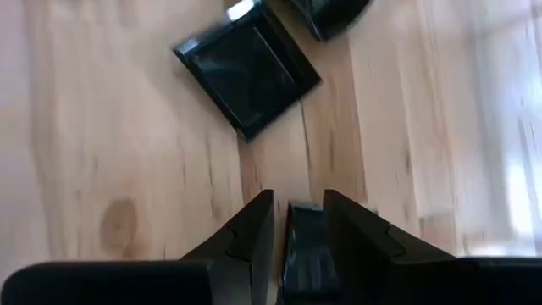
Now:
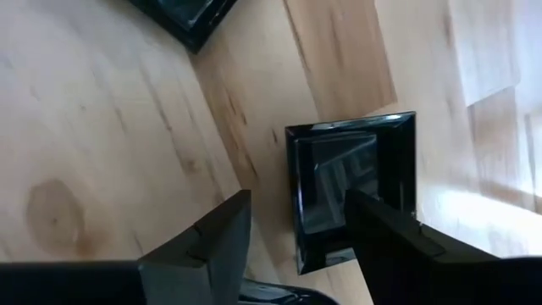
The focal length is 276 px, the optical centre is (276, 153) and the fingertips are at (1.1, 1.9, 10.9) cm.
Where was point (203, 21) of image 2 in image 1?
[255, 126]
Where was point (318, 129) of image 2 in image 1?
[308, 208]
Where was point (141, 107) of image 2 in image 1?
[198, 165]
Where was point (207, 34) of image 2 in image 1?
[254, 133]
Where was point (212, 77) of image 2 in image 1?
[248, 158]
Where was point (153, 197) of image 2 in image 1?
[186, 229]
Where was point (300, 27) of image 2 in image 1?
[310, 138]
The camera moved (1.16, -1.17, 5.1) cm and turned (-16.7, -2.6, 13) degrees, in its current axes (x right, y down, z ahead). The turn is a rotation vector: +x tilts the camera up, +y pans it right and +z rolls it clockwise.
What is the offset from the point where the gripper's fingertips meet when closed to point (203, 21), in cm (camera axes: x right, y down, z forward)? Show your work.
In image 1: (255, 126)
Lens distortion: small
Corrected for the turn = (255, 126) rotated by (16.7, 2.6, -13) degrees = (251, 45)
Parallax in x = 251 − 203 = 48 px
Pixels from centre = 251 − 276 = -25 px
Depth = (focal length × move right − pixels from centre × move ahead) ÷ parallax = (276 × 1.16 − (-25) × 5.1) ÷ 48 = (320.16 − (-127.5)) ÷ 48 = 447.66 ÷ 48 = 9.3 cm
Right of the camera = (x − centre x) × depth ÷ focal length = (203 − 276) × 9.3 ÷ 276 = -2.5 cm
Down from the camera = (y − centre y) × depth ÷ focal length = (21 − 153) × 9.3 ÷ 276 = -4.4 cm
From the fingertips = (right, down, depth) − fingertips = (-2.5, -4.4, 9.3) − (1.1, 1.9, 10.9) = (-3.6, -6.3, -1.6) cm
Between the fingers? no
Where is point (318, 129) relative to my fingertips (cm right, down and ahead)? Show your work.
In image 1: (308, 208)
Lens distortion: small, but there's too little parallax to triangulate reliably
Depth by eye ≈ 11.2 cm
Right of the camera = (x − centre x) × depth ÷ focal length = (318 − 276) × 11.2 ÷ 276 = 1.7 cm
Down from the camera = (y − centre y) × depth ÷ focal length = (129 − 153) × 11.2 ÷ 276 = -1.0 cm
From the fingertips = (right, down, depth) − fingertips = (1.7, -1.0, 11.2) − (1.1, 1.9, 10.9) = (0.6, -2.9, 0.3) cm
Between the fingers? no
